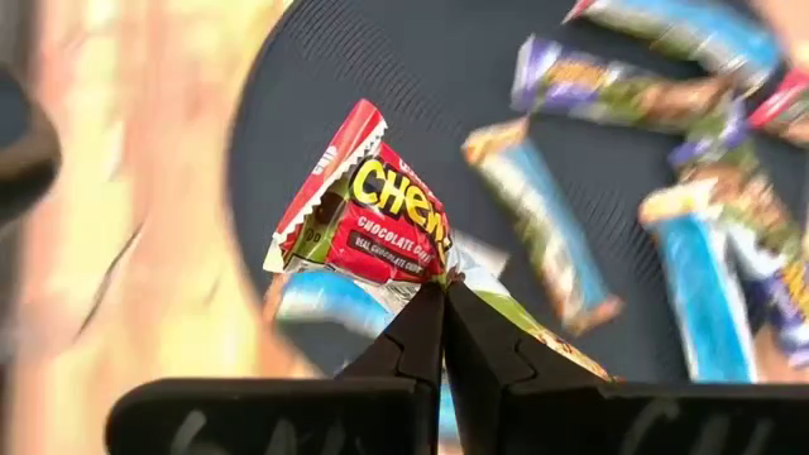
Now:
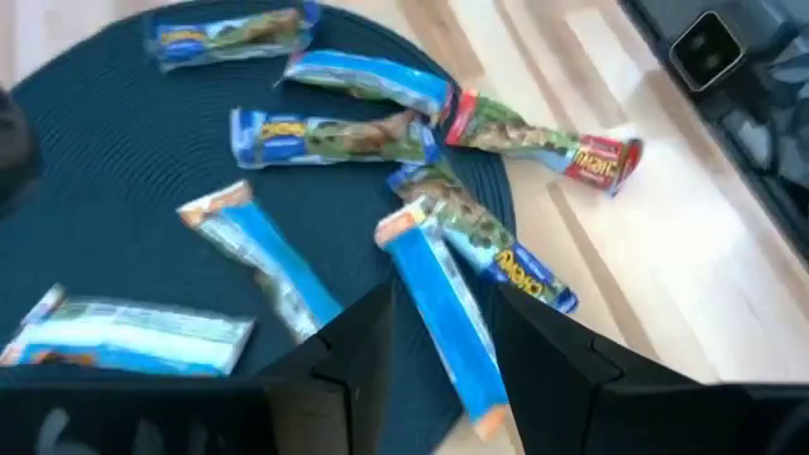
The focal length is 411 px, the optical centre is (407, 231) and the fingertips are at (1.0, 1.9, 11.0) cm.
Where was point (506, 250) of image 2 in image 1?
[794, 267]
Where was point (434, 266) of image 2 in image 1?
[707, 262]
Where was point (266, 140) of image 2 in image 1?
[552, 85]
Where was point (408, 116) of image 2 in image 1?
[720, 87]
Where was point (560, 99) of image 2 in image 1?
out of view
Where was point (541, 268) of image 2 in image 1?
out of view
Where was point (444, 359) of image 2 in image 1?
[690, 356]
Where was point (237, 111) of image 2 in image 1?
[528, 43]
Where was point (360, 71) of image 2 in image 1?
[680, 23]
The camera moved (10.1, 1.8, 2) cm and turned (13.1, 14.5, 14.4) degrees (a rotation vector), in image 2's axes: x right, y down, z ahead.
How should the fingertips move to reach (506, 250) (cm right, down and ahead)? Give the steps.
Same point in image 1: (794, 267)
Lens distortion: small
Without the rotation = (794, 267) rotated by (-13.1, -14.5, -14.4) degrees = (646, 277)
Shift in x = 646 - 506 = 140 px
Pixels from centre = 646 - 407 = 239 px
Depth = (focal length * move right - pixels from centre * move ahead) / shift = (411 * 10.1 - 239 * 2) / 140 = (4151.1 - 478) / 140 = 3673.1 / 140 = 26.2 cm
Right of the camera = (x - centre x) * depth / focal length = (506 - 407) * 26.2 / 411 = 6.3 cm
Down from the camera = (y - centre y) * depth / focal length = (250 - 231) * 26.2 / 411 = 1.2 cm
Offset = (right, down, depth) - fingertips = (6.3, 1.2, 26.2) - (1.0, 1.9, 11.0) = (5.3, -0.7, 15.2) cm
Between the fingers? no
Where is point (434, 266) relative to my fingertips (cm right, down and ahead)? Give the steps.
Same point in image 1: (707, 262)
Lens distortion: small
Without the rotation = (707, 262) rotated by (-13.1, -14.5, -14.4) degrees = (585, 292)
Shift in x = 585 - 434 = 151 px
Pixels from centre = 585 - 407 = 178 px
Depth = (focal length * move right - pixels from centre * move ahead) / shift = (411 * 10.1 - 178 * 2) / 151 = (4151.1 - 356) / 151 = 3795.1 / 151 = 25.1 cm
Right of the camera = (x - centre x) * depth / focal length = (434 - 407) * 25.1 / 411 = 1.6 cm
Down from the camera = (y - centre y) * depth / focal length = (266 - 231) * 25.1 / 411 = 2.1 cm
Offset = (right, down, depth) - fingertips = (1.6, 2.1, 25.1) - (1.0, 1.9, 11.0) = (0.6, 0.2, 14.1) cm
Between the fingers? no
